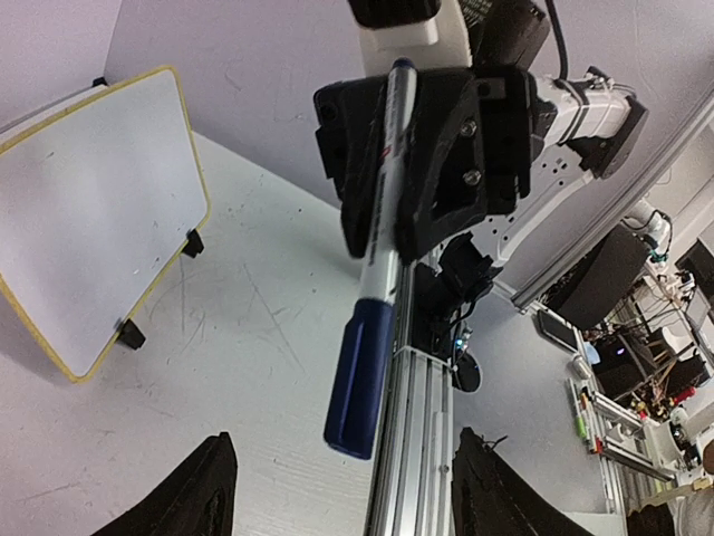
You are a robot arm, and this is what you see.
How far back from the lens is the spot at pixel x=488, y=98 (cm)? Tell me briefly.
Maybe 15.0 cm.
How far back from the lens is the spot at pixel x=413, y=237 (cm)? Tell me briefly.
Maybe 10.1 cm.
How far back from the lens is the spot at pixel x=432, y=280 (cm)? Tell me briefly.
Maybe 66.0 cm.
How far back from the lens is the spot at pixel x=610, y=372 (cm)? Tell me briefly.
Maybe 156.2 cm.
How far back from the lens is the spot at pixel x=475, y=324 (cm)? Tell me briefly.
Maybe 67.6 cm.
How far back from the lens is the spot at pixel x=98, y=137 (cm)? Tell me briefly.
Maybe 27.9 cm.
